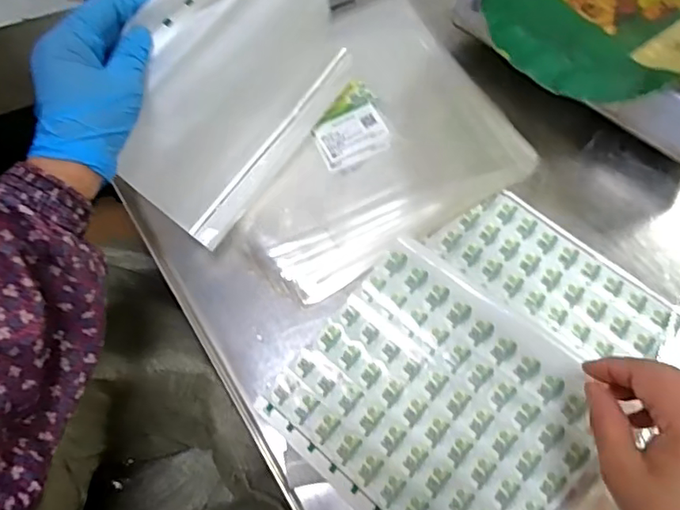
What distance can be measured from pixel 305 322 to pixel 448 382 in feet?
0.409

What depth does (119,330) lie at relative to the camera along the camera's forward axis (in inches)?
19.88

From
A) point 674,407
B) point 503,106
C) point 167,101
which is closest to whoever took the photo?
point 674,407

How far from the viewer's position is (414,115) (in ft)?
1.710

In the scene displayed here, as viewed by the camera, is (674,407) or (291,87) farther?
(291,87)

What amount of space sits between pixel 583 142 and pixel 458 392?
0.279 metres

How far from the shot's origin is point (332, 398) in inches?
17.17

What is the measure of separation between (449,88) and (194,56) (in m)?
0.261

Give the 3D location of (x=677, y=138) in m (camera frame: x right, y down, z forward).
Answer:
(0.282, -0.100, 0.495)

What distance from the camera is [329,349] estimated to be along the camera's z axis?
1.464 ft

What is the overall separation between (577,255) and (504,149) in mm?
113

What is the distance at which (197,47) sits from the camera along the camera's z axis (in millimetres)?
372

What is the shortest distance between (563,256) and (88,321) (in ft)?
1.291

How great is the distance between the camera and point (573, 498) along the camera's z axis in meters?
0.437

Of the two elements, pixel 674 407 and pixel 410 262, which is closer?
pixel 674 407

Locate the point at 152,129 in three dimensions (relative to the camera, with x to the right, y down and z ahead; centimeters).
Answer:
(-13.4, -9.0, 38.1)

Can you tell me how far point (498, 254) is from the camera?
51.0 centimetres

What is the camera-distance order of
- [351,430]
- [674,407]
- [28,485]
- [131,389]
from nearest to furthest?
[28,485]
[674,407]
[351,430]
[131,389]

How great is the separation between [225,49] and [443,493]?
14.15 inches

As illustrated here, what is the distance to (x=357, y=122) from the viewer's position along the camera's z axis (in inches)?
20.39

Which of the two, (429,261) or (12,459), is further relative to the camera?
(429,261)

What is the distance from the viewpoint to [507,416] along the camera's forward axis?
44.8 cm

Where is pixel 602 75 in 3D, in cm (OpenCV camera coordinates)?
(20.1, -14.0, 44.4)
